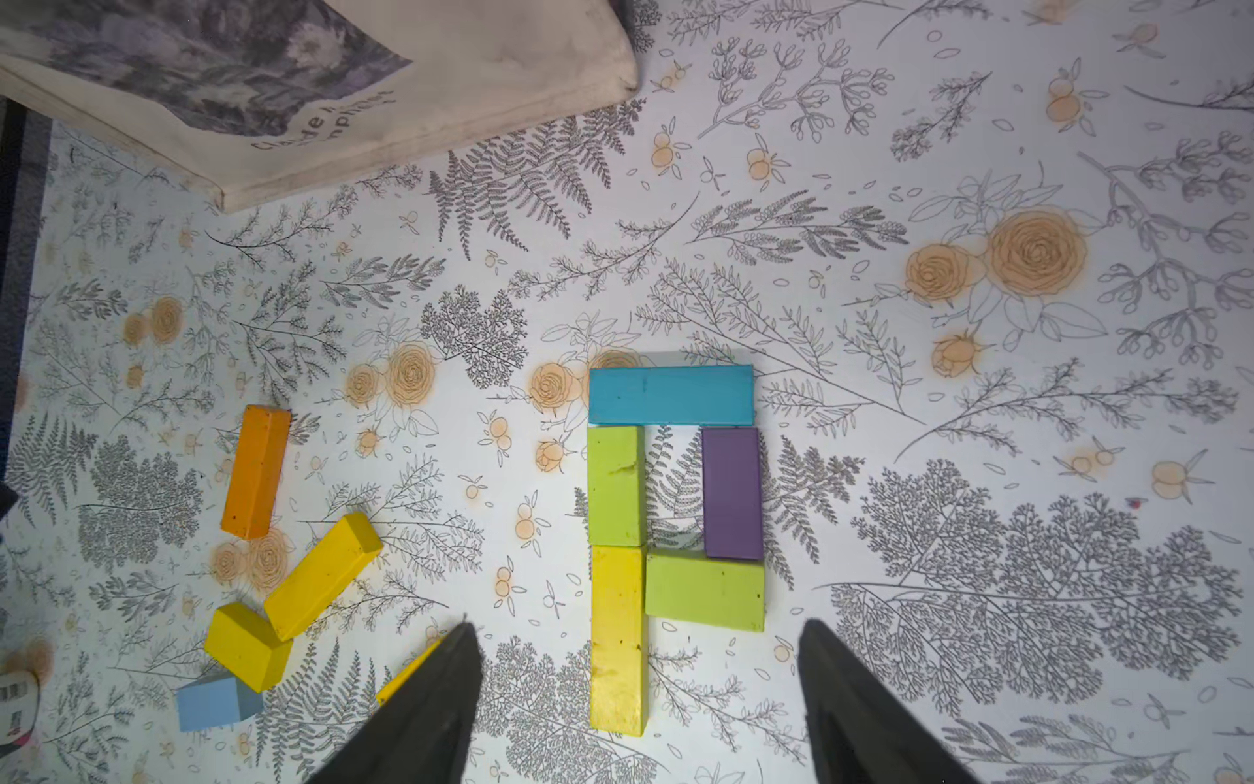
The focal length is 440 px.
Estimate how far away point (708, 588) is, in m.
0.221
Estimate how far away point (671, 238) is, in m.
0.254
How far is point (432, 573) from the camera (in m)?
0.282
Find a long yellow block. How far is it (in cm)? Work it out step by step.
Position in the image: (350, 545)
Endpoints: (273, 627), (370, 524)
Size in pixels = √((370 - 273)² + (627 - 524)²) = 141 px
Physical size ≈ 9.5 cm
Depth = focal length × physical size / size in pixels = 440 × 9.5 / 141 = 29.6 cm
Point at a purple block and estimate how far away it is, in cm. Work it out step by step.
Position in the image: (729, 445)
Endpoints: (704, 494), (760, 493)
Size in pixels = √((760 - 704)² + (494 - 493)²) = 56 px
Physical size ≈ 2.8 cm
Depth = focal length × physical size / size in pixels = 440 × 2.8 / 56 = 22.0 cm
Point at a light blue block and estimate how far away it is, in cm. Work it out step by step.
Position in the image: (633, 396)
Endpoints: (590, 395), (753, 395)
Size in pixels = 753 - 590 = 163 px
Physical size ≈ 8.8 cm
Depth = focal length × physical size / size in pixels = 440 × 8.8 / 163 = 23.8 cm
